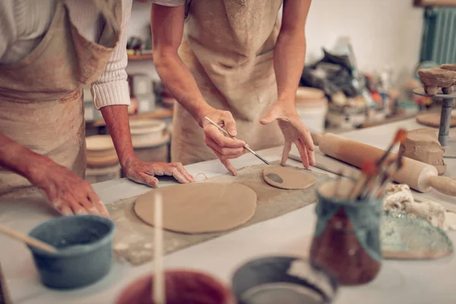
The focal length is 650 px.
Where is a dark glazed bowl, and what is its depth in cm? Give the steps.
Pixel: (74, 250)
Edges: (38, 269), (115, 229)
Size in the image = √((115 - 38)² + (269 - 229)²) = 87 px
Actual size ≈ 13.5 cm
Depth = focal length × actual size / size in the image = 650 × 13.5 / 87 = 100.9 cm
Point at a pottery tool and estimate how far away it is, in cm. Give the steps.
Pixel: (234, 137)
Edges: (204, 117), (268, 164)
Size in the image = √((268 - 204)² + (164 - 117)²) = 79 px
Actual size ≈ 17.7 cm
Depth = focal length × actual size / size in the image = 650 × 17.7 / 79 = 145.6 cm
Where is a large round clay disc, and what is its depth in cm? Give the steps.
Pixel: (200, 207)
Edges: (134, 210), (256, 204)
Size in the image = √((256 - 134)² + (210 - 204)²) = 122 px
Actual size ≈ 23.4 cm
Depth = focal length × actual size / size in the image = 650 × 23.4 / 122 = 124.7 cm
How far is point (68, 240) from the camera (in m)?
1.065
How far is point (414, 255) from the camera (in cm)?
107.9
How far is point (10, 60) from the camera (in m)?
1.262
